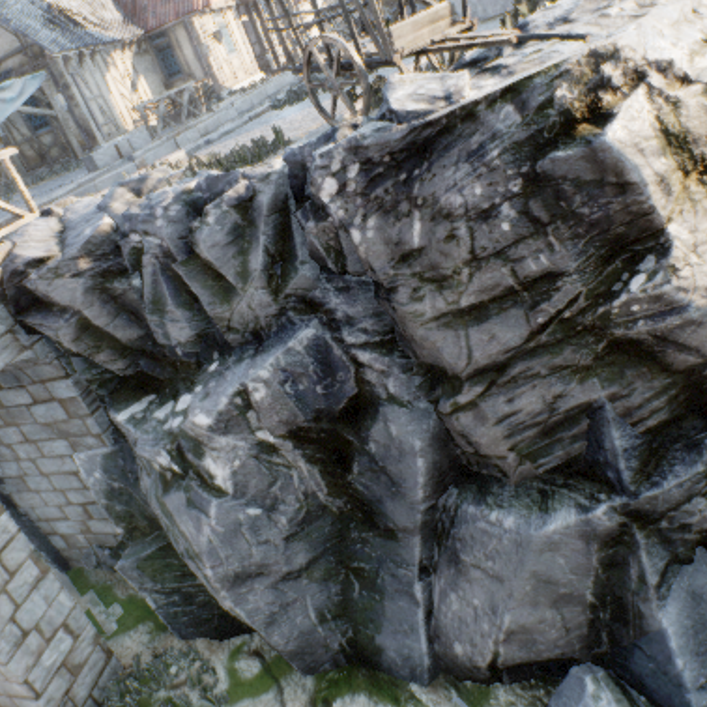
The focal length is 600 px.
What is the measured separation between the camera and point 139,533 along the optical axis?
10.6 m

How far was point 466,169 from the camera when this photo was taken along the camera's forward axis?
17.9 ft

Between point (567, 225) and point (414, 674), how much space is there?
6.12 metres

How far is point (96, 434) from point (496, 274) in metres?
7.08

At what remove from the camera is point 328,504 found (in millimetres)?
7777

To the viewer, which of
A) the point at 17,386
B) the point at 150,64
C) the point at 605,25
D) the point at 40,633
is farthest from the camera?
the point at 150,64

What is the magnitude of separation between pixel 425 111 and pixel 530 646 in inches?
250

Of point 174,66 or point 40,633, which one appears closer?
point 40,633

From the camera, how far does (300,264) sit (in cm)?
665

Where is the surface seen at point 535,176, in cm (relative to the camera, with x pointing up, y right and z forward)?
(165, 166, 545)

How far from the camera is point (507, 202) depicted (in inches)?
220

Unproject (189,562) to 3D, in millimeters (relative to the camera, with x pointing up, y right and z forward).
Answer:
(-2769, -2246, 8385)

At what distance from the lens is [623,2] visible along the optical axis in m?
5.70

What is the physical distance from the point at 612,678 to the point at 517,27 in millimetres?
7734

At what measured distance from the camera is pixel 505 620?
7.45 metres

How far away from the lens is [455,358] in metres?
6.24

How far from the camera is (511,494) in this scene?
717cm

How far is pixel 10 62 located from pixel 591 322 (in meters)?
21.0

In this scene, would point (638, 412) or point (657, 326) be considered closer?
point (657, 326)

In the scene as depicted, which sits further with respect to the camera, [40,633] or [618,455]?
[40,633]

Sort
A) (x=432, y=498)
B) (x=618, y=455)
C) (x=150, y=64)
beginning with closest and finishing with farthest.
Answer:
(x=618, y=455), (x=432, y=498), (x=150, y=64)

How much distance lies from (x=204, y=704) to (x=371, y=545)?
3.55 metres

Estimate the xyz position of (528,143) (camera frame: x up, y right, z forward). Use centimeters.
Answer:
(194, 158, 536)
